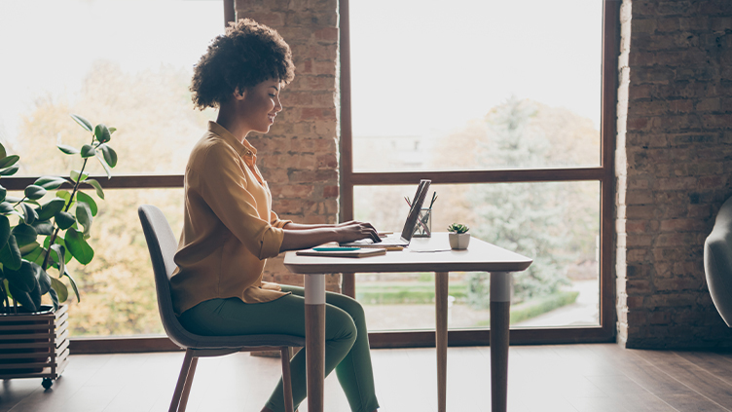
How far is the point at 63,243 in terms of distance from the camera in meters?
2.64

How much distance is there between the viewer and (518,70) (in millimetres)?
3129

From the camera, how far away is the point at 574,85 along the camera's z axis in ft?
10.3

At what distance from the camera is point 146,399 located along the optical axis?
234cm

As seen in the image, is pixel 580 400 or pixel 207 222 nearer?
pixel 207 222

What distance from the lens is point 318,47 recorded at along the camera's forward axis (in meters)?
2.91

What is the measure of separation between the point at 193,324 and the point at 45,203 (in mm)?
1686

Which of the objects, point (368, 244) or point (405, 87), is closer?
point (368, 244)

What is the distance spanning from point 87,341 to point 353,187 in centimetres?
172

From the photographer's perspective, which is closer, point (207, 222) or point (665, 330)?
point (207, 222)

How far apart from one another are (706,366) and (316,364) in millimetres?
2220

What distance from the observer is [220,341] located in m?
1.55

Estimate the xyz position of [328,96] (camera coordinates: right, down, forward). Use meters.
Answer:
(-0.20, -0.59, 2.92)

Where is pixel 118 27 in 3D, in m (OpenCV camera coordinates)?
(-1.40, -1.00, 3.06)

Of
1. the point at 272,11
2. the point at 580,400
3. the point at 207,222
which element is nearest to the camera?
the point at 207,222

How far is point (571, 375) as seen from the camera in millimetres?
2586

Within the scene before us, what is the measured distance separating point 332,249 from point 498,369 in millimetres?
581

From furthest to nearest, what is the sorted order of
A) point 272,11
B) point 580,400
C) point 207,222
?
point 272,11, point 580,400, point 207,222

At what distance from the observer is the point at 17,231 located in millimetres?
2396

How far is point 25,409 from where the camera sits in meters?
2.23

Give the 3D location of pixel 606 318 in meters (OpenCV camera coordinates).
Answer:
(1.40, 0.66, 3.16)

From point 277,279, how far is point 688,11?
105 inches

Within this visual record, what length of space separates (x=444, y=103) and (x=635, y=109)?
104 cm
